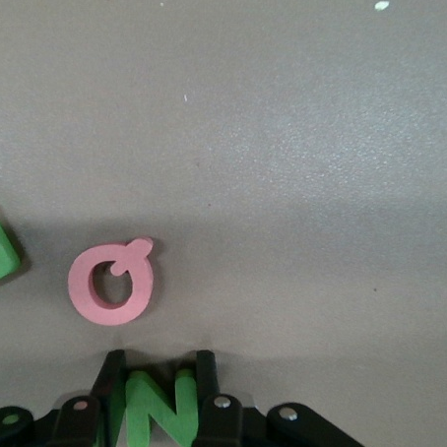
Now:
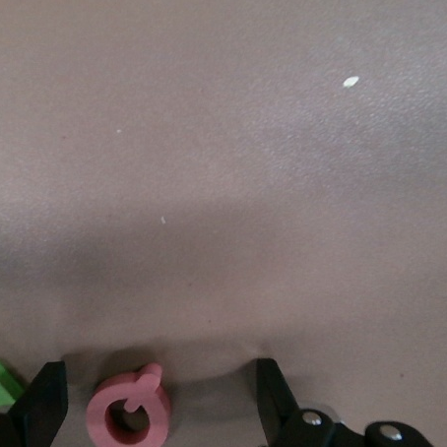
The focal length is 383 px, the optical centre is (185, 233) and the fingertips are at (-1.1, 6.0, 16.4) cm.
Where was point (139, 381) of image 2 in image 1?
[130, 245]
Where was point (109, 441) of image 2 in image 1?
[88, 302]
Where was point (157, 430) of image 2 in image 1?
[138, 298]
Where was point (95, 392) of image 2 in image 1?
[83, 251]
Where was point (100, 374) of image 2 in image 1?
[89, 242]
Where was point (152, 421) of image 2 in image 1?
[134, 289]
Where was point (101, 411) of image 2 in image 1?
[86, 269]
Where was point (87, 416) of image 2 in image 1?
[70, 274]
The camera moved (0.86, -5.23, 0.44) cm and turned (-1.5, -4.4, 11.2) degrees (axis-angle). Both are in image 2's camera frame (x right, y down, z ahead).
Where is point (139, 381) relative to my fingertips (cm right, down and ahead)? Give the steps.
Same point in image 1: (130, 245)
Lens distortion: small
Without the rotation = (130, 245) rotated by (1.5, 4.4, -11.2) degrees = (162, 242)
Shift in y = 242 - 381 = -139 px
Pixels from centre = 242 - 233 = 9 px
Depth = (focal length · move down - pixels from centre · move ahead) / shift = (383 · (-5.23) - 9 · 0.44) / (-139) = (-2003.09 - 3.96) / (-139) = -2007.05 / (-139) = 14.4 cm
Right of the camera = (x - centre x) · depth / focal length = (139 - 185) · 14.4 / 383 = -1.7 cm
Down from the camera = (y - centre y) · depth / focal length = (381 - 233) · 14.4 / 383 = 5.6 cm
Offset = (right, down, depth) - fingertips = (-1.7, 5.6, 14.4) - (-1.1, 6.0, 16.4) = (-0.6, -0.4, -2.0) cm
Between the fingers? yes
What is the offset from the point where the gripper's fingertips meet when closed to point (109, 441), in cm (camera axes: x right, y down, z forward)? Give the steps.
Same point in image 1: (88, 302)
Lens distortion: small
Without the rotation = (88, 302) rotated by (1.5, 4.4, -11.2) degrees = (133, 305)
Shift in y = 305 - 441 = -136 px
Pixels from centre = 305 - 233 = 72 px
Depth = (focal length · move down - pixels from centre · move ahead) / shift = (383 · (-5.23) - 72 · 0.44) / (-136) = (-2003.09 - 31.68) / (-136) = -2034.77 / (-136) = 15.0 cm
Right of the camera = (x - centre x) · depth / focal length = (109 - 185) · 15.0 / 383 = -3.0 cm
Down from the camera = (y - centre y) · depth / focal length = (441 - 233) · 15.0 / 383 = 8.1 cm
Offset = (right, down, depth) - fingertips = (-3.0, 8.1, 15.0) - (-1.1, 6.0, 16.4) = (-1.9, 2.1, -1.4) cm
Between the fingers? no
